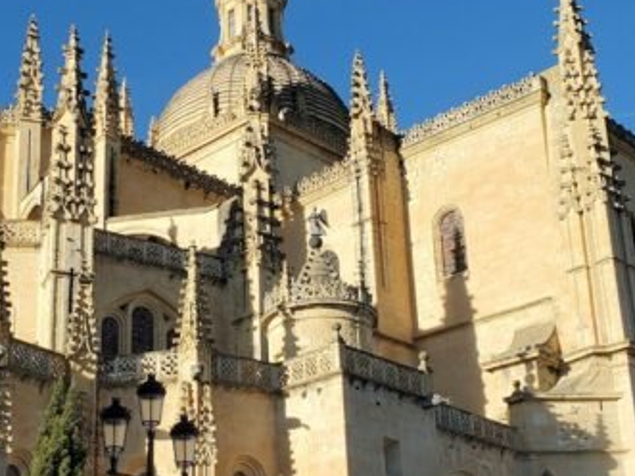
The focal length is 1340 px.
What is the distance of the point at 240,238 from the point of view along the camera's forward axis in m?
37.2

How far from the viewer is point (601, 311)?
37.5 m

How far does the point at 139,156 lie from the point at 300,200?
5.47m

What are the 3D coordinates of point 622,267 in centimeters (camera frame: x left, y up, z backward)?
(-845, -85, -3791)

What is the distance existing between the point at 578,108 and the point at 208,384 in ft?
53.1

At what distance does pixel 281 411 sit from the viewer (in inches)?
1207

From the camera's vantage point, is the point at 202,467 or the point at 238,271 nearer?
the point at 202,467

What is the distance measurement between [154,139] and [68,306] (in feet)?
77.3

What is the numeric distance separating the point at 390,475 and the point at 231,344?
698 centimetres

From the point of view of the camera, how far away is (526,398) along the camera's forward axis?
120ft

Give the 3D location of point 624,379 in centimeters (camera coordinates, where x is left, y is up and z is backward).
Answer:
(-818, -378, -3632)

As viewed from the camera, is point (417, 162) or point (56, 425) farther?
point (417, 162)

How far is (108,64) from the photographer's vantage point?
143 feet

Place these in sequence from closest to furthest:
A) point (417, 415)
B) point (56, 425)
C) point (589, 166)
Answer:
point (56, 425)
point (417, 415)
point (589, 166)

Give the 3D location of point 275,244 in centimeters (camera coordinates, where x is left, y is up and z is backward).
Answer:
(116, -19, -3656)

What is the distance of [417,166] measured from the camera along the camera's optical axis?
43.3 m

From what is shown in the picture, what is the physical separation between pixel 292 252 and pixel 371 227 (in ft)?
10.1

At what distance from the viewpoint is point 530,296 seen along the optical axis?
39231 millimetres

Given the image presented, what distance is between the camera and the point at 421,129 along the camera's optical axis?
143ft

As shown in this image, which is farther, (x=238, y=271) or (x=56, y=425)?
(x=238, y=271)

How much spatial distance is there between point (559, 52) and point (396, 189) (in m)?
6.46

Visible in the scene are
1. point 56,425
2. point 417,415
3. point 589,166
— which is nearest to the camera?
point 56,425

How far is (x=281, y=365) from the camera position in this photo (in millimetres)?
31077
